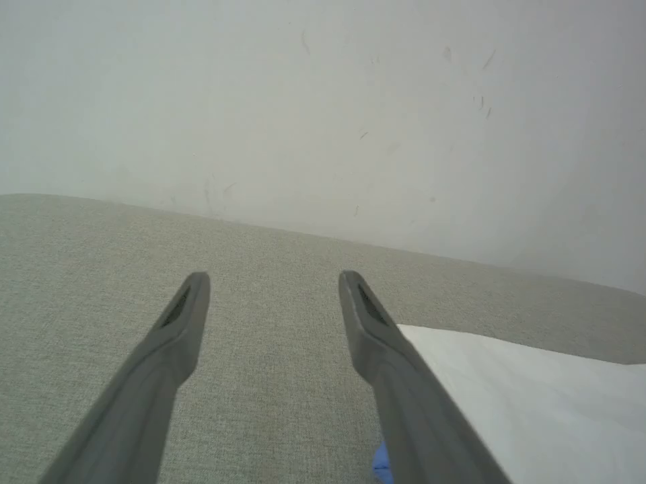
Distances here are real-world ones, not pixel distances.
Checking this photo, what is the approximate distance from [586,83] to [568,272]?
388mm

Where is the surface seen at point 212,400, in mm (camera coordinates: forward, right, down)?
(209, -72, 103)

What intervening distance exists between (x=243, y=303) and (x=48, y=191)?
0.489 m

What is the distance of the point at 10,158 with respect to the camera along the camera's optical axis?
1.577 feet

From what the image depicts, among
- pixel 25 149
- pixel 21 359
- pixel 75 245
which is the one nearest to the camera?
pixel 21 359

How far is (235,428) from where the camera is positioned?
0.197 metres

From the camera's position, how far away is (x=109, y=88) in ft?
1.463

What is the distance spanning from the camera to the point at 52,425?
0.174 m

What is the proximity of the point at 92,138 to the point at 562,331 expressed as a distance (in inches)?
26.38

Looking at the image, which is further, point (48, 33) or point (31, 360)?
point (48, 33)

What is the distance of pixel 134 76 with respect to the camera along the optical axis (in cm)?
44.3

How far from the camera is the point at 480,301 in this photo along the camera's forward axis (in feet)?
1.202

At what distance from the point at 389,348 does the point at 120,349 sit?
22.5 cm

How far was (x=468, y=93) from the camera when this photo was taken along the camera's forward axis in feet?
1.687

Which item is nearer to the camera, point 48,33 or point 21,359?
point 21,359

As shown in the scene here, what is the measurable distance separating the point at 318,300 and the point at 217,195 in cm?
33.4

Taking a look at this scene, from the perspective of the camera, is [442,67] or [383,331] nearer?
[383,331]

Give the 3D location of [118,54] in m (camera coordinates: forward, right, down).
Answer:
(0.424, -0.288, -0.265)

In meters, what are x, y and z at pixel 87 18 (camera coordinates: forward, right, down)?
(0.395, -0.316, -0.304)

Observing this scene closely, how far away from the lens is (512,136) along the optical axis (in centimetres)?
56.0

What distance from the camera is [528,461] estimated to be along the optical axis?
221mm

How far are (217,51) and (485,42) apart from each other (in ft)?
1.242

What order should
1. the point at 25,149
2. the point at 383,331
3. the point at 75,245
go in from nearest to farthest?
the point at 383,331 → the point at 75,245 → the point at 25,149
